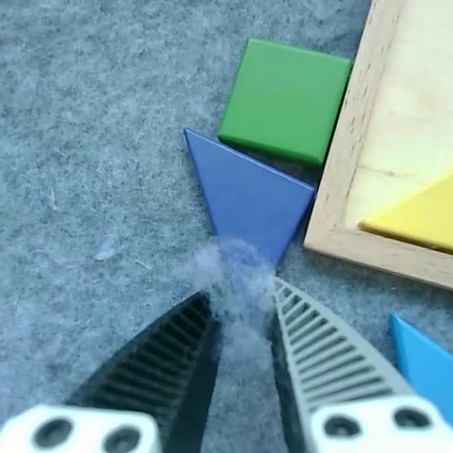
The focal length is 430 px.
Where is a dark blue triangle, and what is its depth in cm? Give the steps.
Pixel: (249, 193)
Opposite edges: (216, 233), (251, 158)
Span in the image = sqrt((251 - 216)**2 + (233 - 158)**2) = 83 px
Physical span ~ 2.6 cm
Depth = focal length * physical span / span in the image = 430 * 2.6 / 83 = 13.5 cm
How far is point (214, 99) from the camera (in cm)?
14.5
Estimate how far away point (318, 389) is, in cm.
8.2
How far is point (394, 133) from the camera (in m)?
0.13
